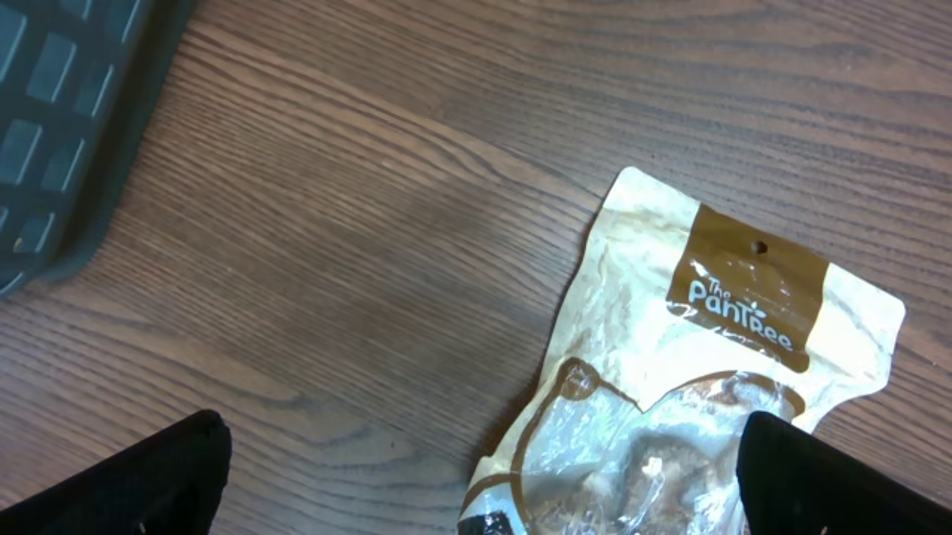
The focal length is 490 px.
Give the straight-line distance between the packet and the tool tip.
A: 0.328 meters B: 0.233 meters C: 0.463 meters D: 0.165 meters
D

